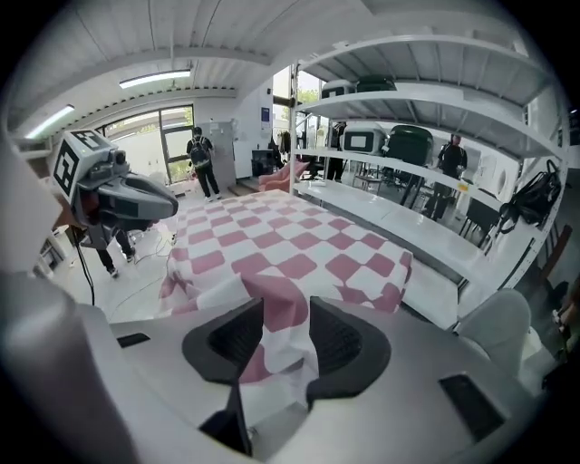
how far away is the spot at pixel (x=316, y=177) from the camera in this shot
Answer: 310.1 cm from the camera.
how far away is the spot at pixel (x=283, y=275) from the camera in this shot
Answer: 29.9 cm from the camera.
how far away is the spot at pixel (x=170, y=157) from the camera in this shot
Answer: 293.3 cm from the camera.
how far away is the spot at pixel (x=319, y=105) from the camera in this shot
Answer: 89.1 cm from the camera.
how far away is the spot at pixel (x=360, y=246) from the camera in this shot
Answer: 39.1 cm from the camera.
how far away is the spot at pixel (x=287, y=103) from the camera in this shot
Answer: 379.0 cm from the camera.
